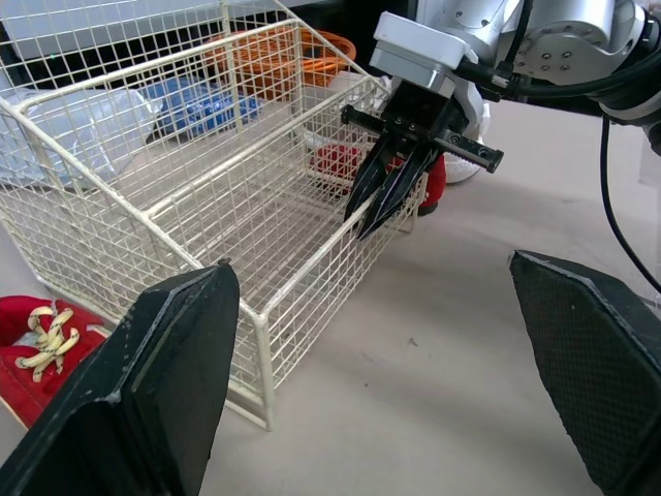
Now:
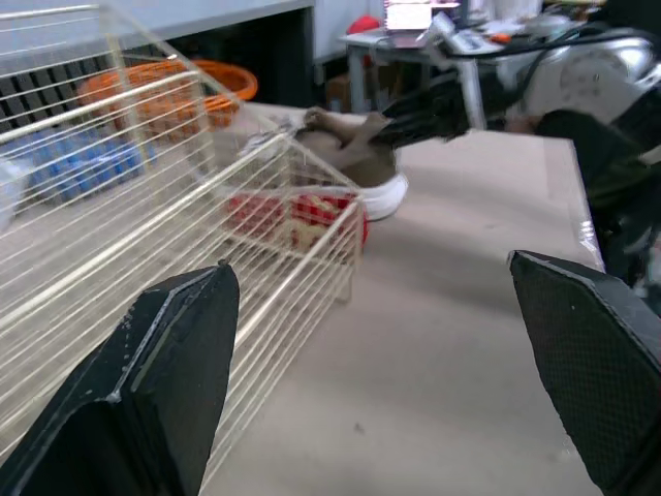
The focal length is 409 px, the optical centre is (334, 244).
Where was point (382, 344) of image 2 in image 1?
[443, 284]
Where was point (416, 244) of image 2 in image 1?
[490, 208]
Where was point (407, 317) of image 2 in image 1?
[470, 266]
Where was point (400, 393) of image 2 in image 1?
[454, 323]
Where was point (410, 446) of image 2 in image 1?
[456, 365]
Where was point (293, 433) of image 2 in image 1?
[355, 338]
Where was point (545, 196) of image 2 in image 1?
[635, 180]
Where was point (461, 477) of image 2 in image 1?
[499, 395]
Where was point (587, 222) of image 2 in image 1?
out of view
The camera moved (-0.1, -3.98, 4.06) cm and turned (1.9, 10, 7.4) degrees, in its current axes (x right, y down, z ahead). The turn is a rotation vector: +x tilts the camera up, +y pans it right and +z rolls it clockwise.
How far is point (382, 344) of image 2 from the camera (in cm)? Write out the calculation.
Match in image 1: (443, 284)
Lens distortion: small
Corrected for the turn = (443, 284) rotated by (-1.9, -10, -7.4) degrees = (375, 287)
Disparity in y = 287 - 344 = -57 px
Pixels from centre = 287 - 244 = 43 px
Depth = (focal length · move down - pixels from centre · move ahead) / disparity = (409 · (-3.98) - 43 · 4.06) / (-57) = (-1627.82 - 174.58) / (-57) = -1802.4 / (-57) = 31.6 cm
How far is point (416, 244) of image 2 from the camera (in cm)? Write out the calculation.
Match in image 1: (490, 208)
Lens distortion: small
Corrected for the turn = (490, 208) rotated by (-1.9, -10, -7.4) degrees = (408, 209)
Disparity in y = 209 - 244 = -35 px
Pixels from centre = 209 - 244 = -35 px
Depth = (focal length · move down - pixels from centre · move ahead) / disparity = (409 · (-3.98) - (-35) · 4.06) / (-35) = (-1627.82 - (-142.1)) / (-35) = -1485.72 / (-35) = 42.4 cm
